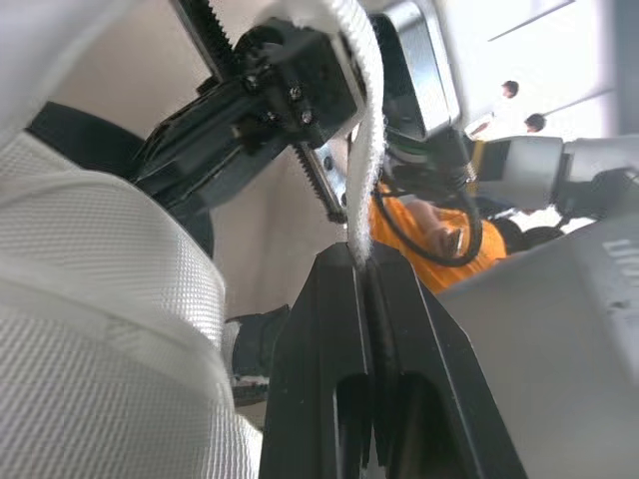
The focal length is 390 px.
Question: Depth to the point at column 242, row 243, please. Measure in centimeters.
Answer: Roughly 21.5 cm from the viewpoint.

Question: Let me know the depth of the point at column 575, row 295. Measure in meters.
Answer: The point at column 575, row 295 sits about 0.251 m away.

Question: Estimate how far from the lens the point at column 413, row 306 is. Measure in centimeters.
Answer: That's 6.6 cm.

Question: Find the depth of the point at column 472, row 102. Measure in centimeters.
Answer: Depth: 11.9 cm.

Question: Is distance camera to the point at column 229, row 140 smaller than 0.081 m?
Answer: No

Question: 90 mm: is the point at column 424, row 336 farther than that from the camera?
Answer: No

